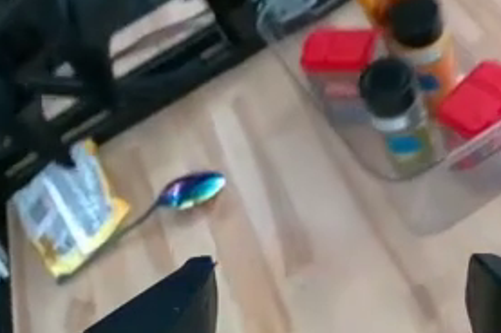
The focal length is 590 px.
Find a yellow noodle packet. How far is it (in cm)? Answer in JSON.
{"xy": [71, 209], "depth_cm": 60.8}
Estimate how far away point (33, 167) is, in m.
0.703
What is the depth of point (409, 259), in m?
0.484
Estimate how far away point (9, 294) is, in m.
0.629
